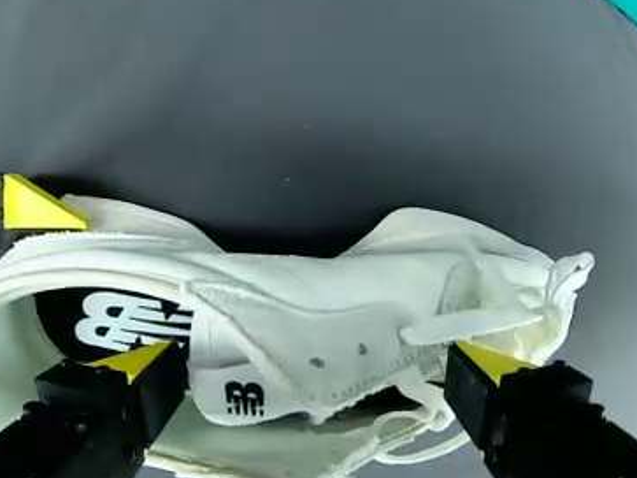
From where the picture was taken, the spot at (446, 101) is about 18.5cm away.
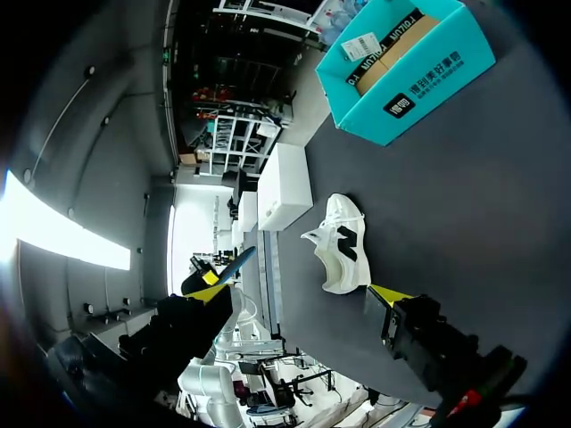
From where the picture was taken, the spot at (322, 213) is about 69.6cm away.
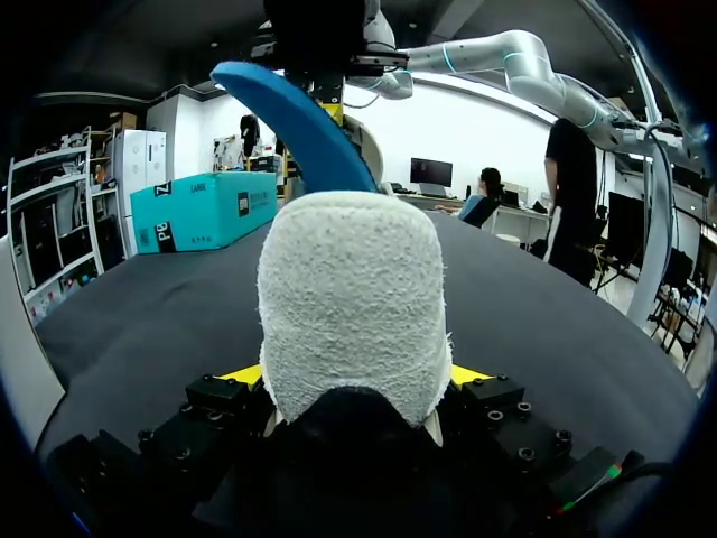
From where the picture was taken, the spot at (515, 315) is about 21.5cm away.
